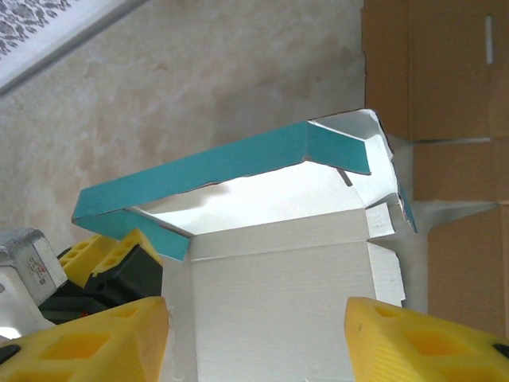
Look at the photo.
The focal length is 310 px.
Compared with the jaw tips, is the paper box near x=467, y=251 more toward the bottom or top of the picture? Top
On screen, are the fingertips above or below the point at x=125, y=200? Below
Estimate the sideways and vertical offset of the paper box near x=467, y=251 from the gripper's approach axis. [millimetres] Right: 151 millimetres; down: 60 millimetres
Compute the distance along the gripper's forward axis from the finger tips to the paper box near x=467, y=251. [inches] 4.4 inches
